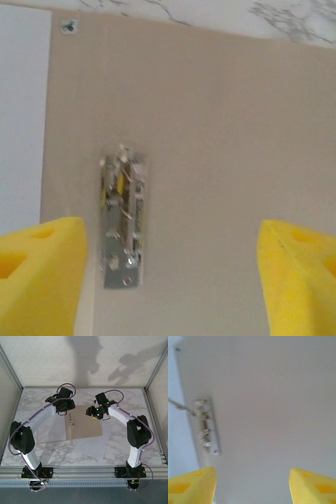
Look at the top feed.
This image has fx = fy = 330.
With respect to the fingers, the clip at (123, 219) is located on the left.
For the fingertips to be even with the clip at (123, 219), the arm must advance 0.112 m.
